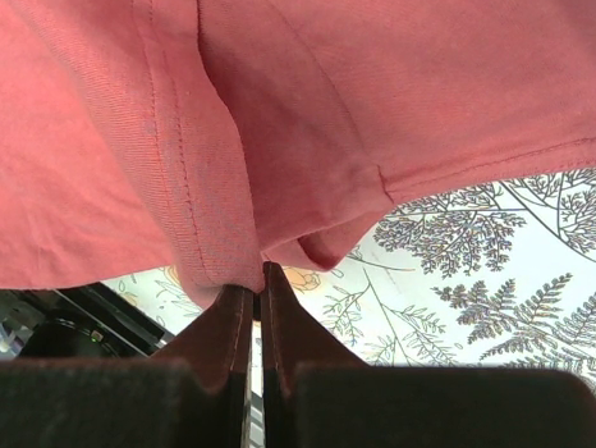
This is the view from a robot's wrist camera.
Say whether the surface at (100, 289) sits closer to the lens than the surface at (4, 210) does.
no

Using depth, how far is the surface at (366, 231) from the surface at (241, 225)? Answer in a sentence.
I'd say 8.4 cm.

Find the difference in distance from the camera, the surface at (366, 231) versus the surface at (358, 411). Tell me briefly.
About 18.0 cm further away.

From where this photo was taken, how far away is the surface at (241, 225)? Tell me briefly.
14.1 cm or so.

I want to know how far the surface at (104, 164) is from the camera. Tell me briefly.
Approximately 22.5 cm.

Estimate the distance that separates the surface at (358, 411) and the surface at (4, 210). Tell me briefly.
Close to 28.6 cm.

